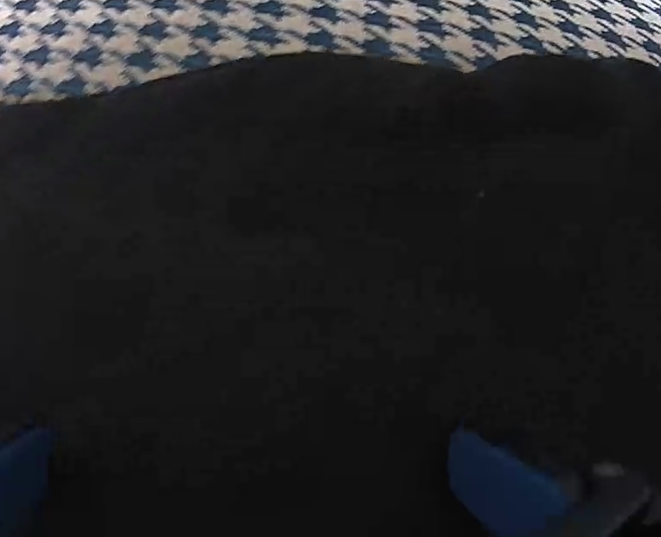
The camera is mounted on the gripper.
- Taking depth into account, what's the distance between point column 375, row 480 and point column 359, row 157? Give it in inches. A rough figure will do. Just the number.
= 4
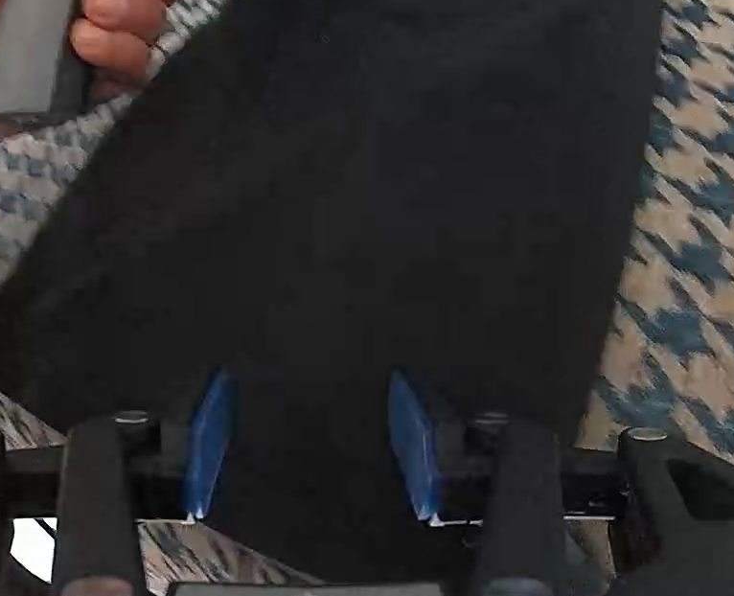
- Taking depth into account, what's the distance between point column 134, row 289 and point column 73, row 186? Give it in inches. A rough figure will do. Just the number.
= 3
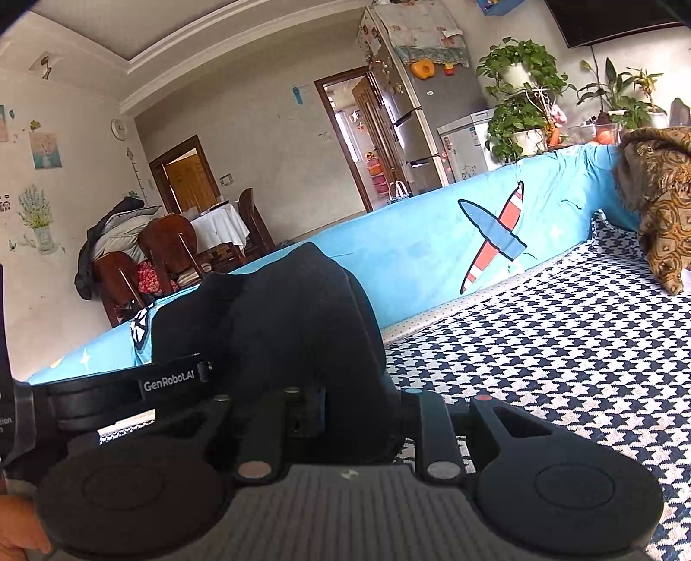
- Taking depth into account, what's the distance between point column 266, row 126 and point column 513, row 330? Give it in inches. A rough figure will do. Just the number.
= 167
